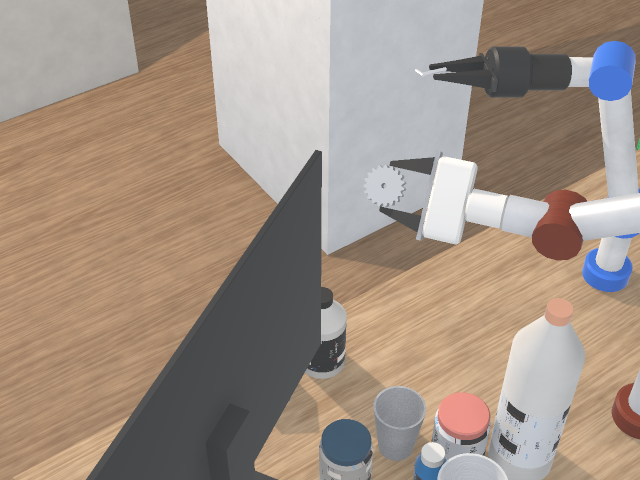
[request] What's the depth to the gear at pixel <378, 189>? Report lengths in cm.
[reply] 125
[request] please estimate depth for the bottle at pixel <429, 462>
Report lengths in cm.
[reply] 122
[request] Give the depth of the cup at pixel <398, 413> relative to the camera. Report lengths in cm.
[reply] 133
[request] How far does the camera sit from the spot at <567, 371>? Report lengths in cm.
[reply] 113
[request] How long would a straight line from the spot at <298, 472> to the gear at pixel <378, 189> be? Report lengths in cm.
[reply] 40
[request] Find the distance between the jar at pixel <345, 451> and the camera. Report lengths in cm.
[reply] 121
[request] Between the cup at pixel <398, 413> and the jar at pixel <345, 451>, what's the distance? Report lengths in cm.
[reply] 15
